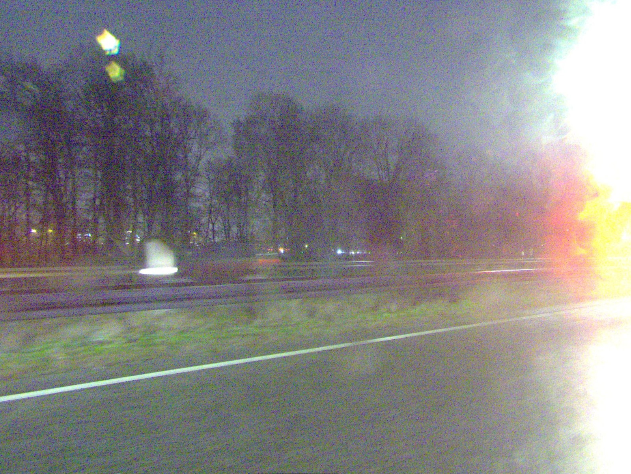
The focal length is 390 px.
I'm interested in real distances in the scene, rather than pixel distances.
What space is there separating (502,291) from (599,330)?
3.39 meters

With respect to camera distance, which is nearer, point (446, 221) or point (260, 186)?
point (260, 186)

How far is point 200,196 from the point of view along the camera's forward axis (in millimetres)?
29059

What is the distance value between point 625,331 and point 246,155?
19.5 m

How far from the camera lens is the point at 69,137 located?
84.7ft

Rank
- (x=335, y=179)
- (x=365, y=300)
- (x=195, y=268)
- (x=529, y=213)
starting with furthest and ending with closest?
1. (x=529, y=213)
2. (x=335, y=179)
3. (x=195, y=268)
4. (x=365, y=300)

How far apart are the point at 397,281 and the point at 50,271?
11862mm

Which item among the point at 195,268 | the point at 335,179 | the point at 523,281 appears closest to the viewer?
the point at 523,281

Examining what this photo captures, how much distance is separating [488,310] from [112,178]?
23.3 m

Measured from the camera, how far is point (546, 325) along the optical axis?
6.93 meters

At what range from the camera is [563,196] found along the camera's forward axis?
64.0 meters

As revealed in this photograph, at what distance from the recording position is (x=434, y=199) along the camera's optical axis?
2618 centimetres

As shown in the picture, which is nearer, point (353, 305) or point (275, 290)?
point (275, 290)

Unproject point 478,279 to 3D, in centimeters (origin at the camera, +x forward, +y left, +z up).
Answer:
(972, -402, -100)

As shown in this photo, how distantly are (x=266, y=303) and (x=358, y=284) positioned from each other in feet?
6.11

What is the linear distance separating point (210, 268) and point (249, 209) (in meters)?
12.1

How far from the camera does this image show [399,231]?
91.7 ft

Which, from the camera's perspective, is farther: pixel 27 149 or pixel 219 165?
pixel 219 165

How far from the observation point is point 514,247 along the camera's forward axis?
34.6 meters

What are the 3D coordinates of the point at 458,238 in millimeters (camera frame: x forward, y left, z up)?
(57428, -20707, -263)

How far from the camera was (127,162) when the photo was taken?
30.6 metres

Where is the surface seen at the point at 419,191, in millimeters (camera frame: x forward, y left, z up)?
(25767, -6764, 2859)

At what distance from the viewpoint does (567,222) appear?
40.0 m
